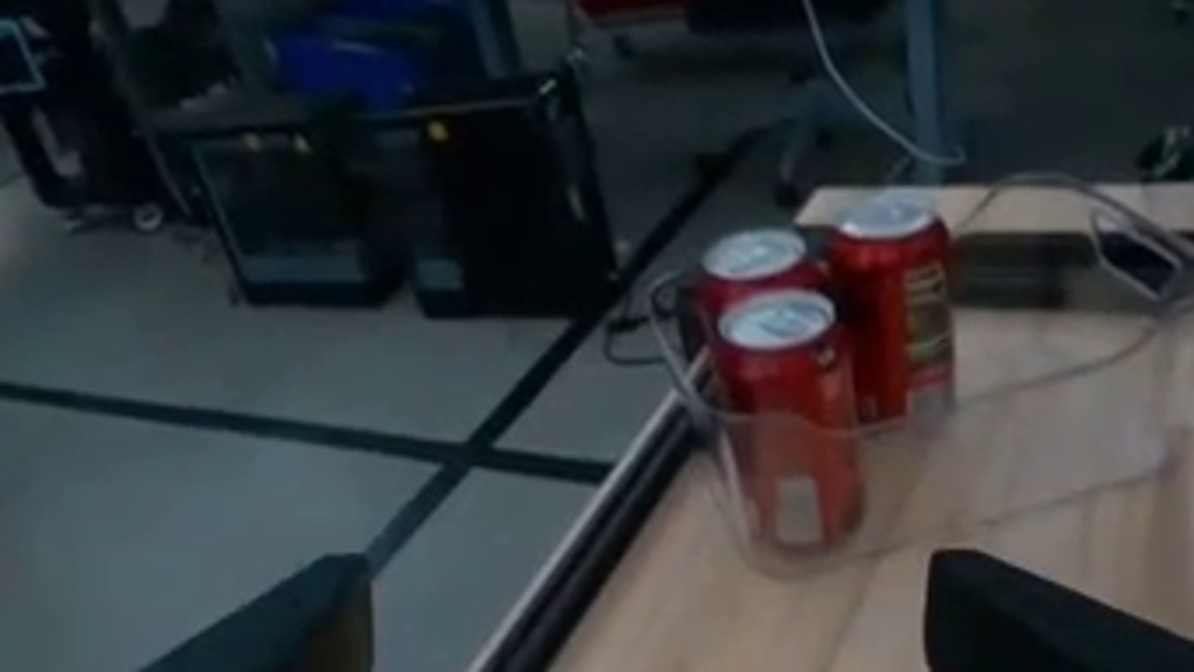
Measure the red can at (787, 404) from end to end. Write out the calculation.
Actual size ≈ 12.8 cm
Opposite edges: (769, 297), (814, 552)
Size in pixels = √((814 - 769)² + (552 - 297)²) = 259 px
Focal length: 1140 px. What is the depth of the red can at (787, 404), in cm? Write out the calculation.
Depth = focal length · actual size / size in pixels = 1140 · 12.8 / 259 = 56.3 cm
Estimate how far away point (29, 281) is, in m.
4.014
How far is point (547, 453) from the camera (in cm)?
233.9
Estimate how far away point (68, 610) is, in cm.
226.9
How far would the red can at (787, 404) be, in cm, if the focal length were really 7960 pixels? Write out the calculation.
Depth = focal length · actual size / size in pixels = 7960 · 12.8 / 259 = 393.4 cm
